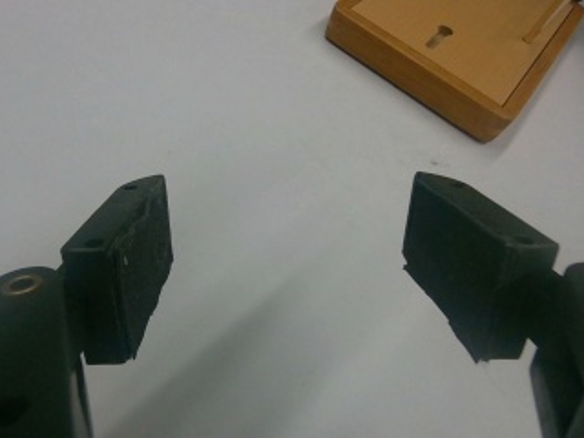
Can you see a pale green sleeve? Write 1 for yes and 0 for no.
0
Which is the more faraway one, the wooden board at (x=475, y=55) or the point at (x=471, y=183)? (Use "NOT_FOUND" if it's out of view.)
The wooden board at (x=475, y=55)
